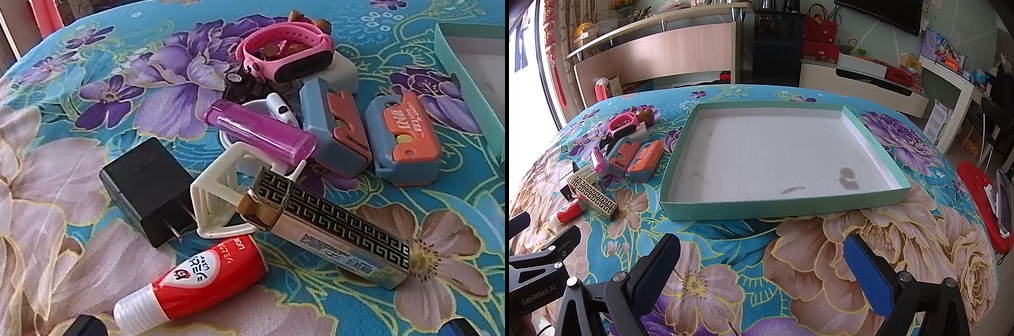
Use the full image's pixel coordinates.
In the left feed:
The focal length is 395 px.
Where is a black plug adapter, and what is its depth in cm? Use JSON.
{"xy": [146, 191], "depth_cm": 20.2}
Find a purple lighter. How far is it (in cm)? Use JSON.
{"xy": [262, 137], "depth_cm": 21.5}
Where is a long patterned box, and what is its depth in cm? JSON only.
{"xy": [326, 226], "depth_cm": 16.6}
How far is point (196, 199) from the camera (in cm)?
18.6
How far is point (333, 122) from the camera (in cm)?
21.8
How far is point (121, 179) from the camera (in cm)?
20.9
